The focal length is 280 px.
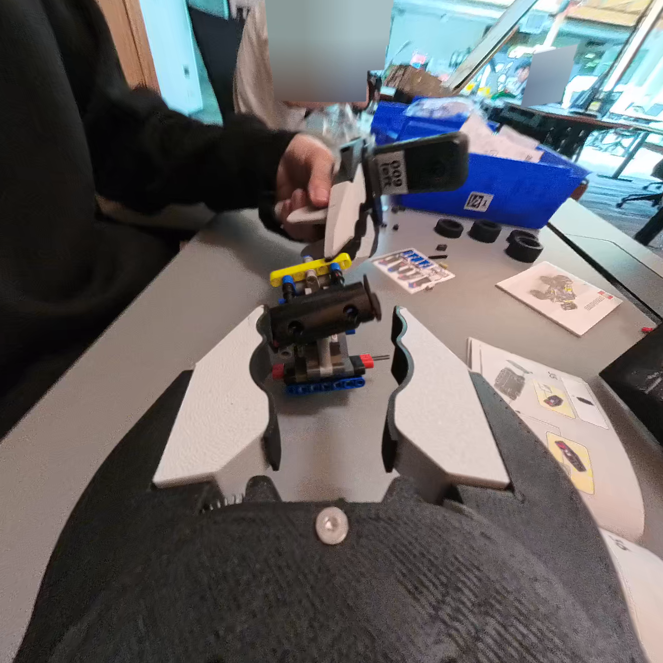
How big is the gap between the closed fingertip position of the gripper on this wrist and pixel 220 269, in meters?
0.21

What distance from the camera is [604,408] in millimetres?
235

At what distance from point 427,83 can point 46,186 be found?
1782 millimetres

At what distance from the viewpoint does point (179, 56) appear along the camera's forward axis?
367.8 centimetres

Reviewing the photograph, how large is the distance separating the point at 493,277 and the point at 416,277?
11.2 cm

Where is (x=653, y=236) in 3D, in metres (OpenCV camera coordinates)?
(2.074, -0.611, 1.793)

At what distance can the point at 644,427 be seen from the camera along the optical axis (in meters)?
0.23

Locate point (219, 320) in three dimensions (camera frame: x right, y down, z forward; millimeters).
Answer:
(-103, -10, 254)

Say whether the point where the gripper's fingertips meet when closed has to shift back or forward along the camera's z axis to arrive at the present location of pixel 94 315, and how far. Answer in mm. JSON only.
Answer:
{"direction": "forward", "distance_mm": 76}

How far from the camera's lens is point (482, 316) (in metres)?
0.31

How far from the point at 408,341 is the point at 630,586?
0.555 ft

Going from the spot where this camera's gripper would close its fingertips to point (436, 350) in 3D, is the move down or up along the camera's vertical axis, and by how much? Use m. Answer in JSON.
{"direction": "down", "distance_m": 0.021}

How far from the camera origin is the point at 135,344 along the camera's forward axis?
22.3 centimetres

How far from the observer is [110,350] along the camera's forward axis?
0.709 feet

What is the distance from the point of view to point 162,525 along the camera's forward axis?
0.173ft

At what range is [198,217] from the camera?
415mm

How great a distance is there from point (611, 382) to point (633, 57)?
5.55 m

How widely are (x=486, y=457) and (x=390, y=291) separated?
268 millimetres

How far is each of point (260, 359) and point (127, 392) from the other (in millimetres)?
152

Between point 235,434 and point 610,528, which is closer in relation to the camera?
point 235,434

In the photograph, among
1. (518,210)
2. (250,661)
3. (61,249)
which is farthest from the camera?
(518,210)

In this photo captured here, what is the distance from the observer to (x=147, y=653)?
3.7 cm

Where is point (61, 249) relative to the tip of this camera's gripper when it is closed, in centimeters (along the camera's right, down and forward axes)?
(-21.3, -5.1, 6.7)

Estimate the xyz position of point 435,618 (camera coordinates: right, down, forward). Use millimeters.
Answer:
(15, 41, 40)

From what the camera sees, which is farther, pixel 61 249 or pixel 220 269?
pixel 220 269

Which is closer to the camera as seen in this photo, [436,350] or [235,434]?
[235,434]

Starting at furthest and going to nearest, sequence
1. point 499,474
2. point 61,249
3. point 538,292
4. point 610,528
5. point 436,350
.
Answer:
point 538,292 > point 61,249 > point 610,528 > point 436,350 > point 499,474
